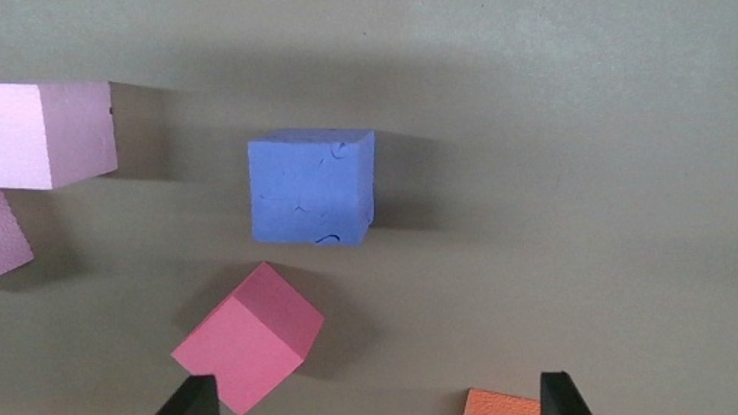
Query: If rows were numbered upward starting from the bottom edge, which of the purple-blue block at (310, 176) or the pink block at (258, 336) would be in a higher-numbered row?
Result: The purple-blue block
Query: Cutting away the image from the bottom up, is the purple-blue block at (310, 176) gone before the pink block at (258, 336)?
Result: No
